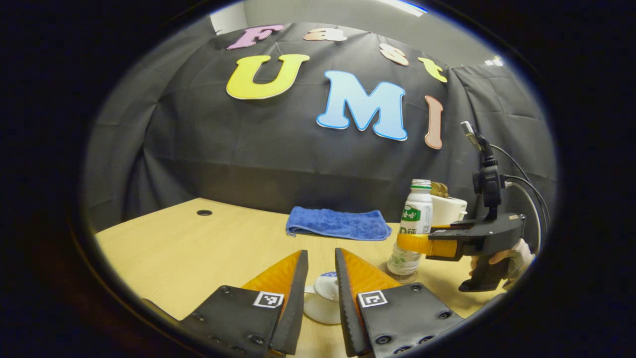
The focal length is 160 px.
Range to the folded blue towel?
The folded blue towel lies at roughly 49.5 cm from the camera.
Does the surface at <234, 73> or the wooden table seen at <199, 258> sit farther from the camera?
Of the surface at <234, 73> and the wooden table seen at <199, 258>, the camera is farther from the surface at <234, 73>.
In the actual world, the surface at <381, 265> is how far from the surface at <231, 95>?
Measured in 3D, the distance from the surface at <381, 265> to the surface at <231, 95> is 84.1 cm.
